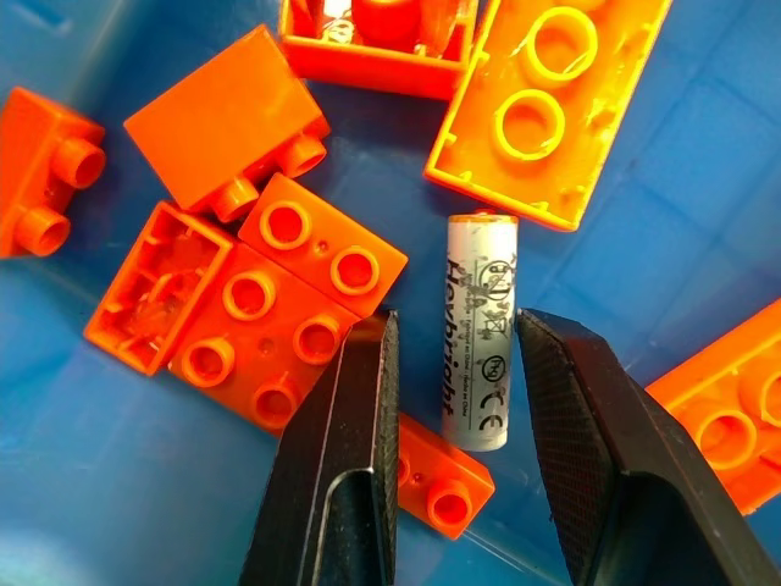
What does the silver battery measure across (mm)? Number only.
13
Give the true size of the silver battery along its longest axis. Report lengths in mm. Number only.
50
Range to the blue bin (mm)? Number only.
108
